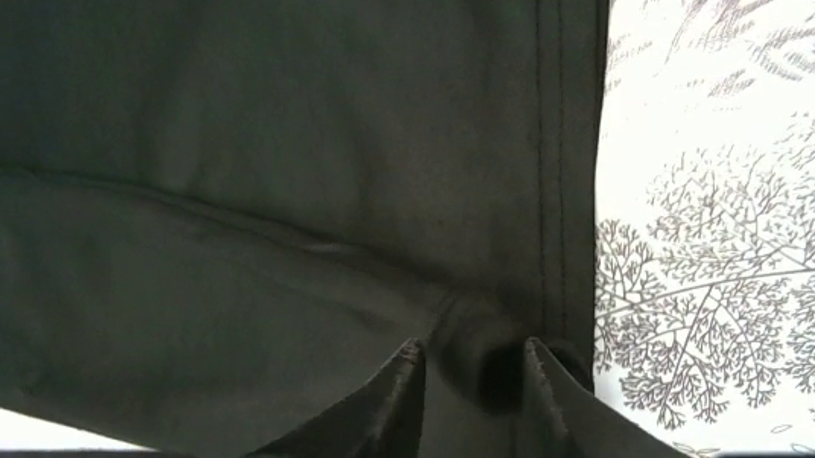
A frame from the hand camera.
Operator question: is the black cloth seen at x=297, y=133 on the right of the gripper? -> No.
How far ahead of the fingertips is the black cloth seen at x=297, y=133, measured along the gripper's pointing direction in cm? -> 9.4 centimetres.
